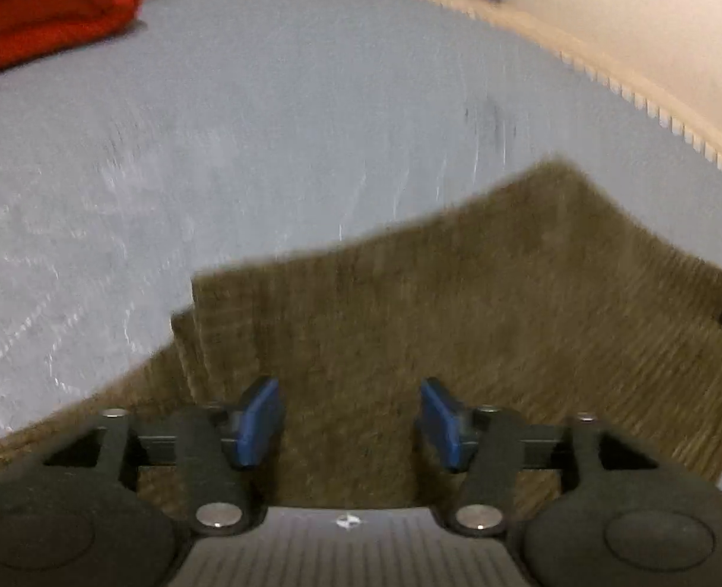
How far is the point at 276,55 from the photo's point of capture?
1.796 feet

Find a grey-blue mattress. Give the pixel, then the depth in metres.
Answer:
(246, 120), 0.402 metres

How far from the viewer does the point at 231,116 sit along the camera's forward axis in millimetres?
405

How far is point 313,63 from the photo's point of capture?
1.760 ft

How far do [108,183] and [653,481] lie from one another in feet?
1.24

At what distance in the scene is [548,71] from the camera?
0.73 meters

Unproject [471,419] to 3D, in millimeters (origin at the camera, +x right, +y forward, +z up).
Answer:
(27, 105, -31)

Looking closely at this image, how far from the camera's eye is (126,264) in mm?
257

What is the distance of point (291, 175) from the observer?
0.34m

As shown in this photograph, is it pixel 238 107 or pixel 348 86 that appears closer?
pixel 238 107

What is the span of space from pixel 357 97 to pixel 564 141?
26.3 centimetres

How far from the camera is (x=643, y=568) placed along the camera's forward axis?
4.3cm

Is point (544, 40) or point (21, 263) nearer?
point (21, 263)

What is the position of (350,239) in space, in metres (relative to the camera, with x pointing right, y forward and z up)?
(-0.007, 0.301, 0.037)

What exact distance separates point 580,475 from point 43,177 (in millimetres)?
417

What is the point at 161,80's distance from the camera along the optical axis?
0.46m

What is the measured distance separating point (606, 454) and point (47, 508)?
0.355ft

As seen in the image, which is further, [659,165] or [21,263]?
[659,165]
